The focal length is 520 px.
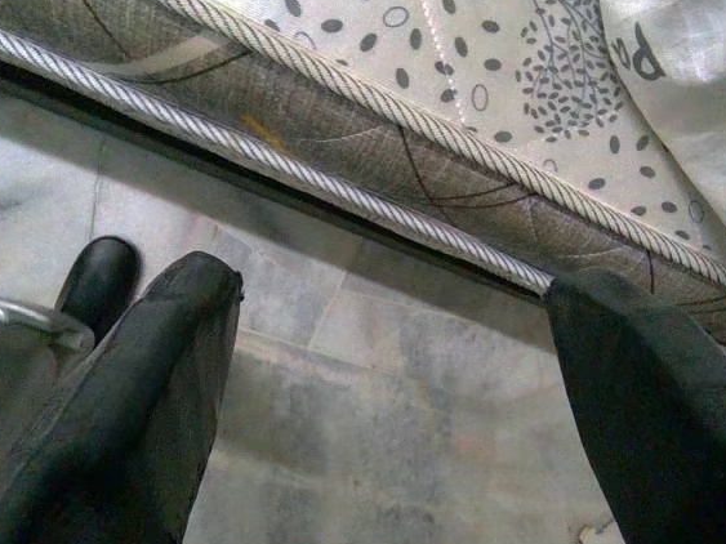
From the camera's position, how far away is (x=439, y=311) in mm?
689

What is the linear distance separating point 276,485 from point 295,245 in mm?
307

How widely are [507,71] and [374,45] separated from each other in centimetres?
6.4

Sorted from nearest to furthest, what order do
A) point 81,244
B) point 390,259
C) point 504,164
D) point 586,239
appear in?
point 504,164 → point 586,239 → point 81,244 → point 390,259

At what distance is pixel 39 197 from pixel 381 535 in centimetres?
59.7

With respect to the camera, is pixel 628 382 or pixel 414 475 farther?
pixel 414 475

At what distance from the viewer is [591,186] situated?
26.6cm

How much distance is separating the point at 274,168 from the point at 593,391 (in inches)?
8.90

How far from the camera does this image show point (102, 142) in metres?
0.56

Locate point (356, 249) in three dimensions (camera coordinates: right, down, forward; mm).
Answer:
(-9, -28, 648)

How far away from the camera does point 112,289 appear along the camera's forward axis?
1.869 feet

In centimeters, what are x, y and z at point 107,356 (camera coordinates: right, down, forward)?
(-3.2, 1.0, 6.4)

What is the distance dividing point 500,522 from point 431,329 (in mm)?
308

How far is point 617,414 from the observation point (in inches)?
3.07

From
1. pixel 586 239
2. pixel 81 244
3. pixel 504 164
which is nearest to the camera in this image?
pixel 504 164

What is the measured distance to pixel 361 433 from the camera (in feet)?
2.24

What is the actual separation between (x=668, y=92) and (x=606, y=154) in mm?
39

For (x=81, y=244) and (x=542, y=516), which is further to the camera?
(x=542, y=516)

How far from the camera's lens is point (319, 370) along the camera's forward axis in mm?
660

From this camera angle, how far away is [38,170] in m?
0.55

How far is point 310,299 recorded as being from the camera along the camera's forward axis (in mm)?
645

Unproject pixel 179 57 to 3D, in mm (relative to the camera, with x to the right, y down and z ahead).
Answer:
(-81, -95, 224)

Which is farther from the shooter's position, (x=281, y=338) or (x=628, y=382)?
(x=281, y=338)
